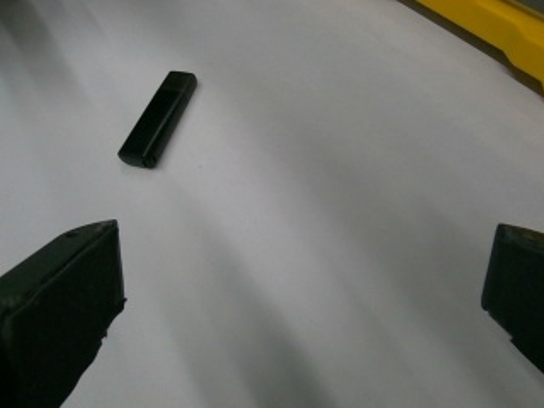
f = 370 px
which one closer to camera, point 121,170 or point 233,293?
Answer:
point 233,293
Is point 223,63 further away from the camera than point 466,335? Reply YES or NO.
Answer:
YES
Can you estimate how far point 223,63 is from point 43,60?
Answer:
approximately 121 mm
